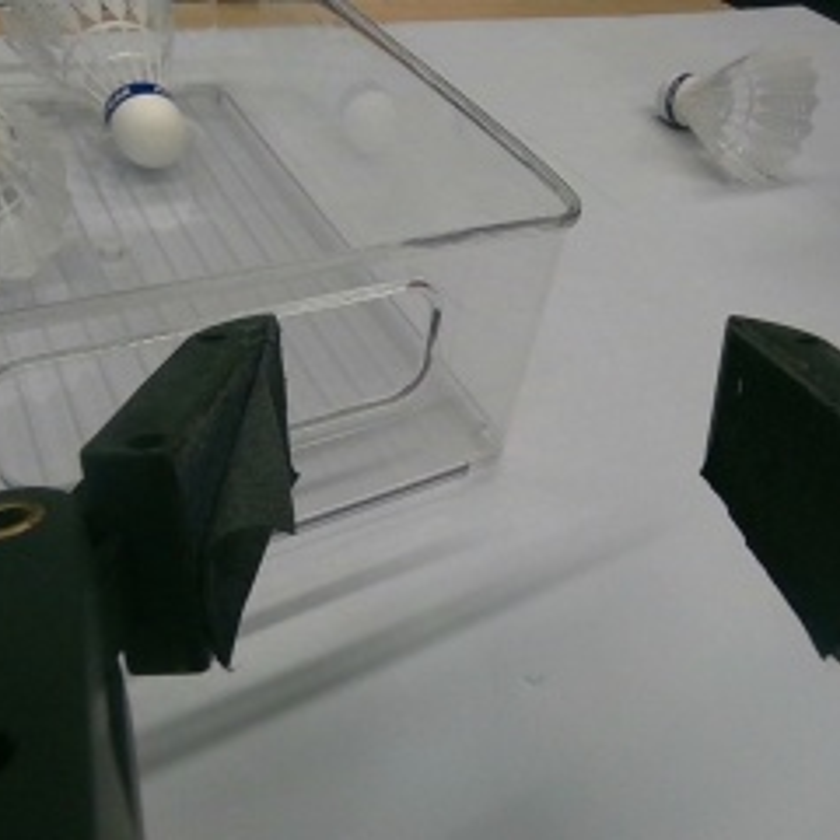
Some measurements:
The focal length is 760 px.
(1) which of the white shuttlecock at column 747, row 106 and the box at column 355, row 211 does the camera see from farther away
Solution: The white shuttlecock is deeper.
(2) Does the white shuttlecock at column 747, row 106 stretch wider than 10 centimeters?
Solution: Nope
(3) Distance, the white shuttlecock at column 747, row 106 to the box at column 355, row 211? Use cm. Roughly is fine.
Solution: Around 21 centimeters, point to point.
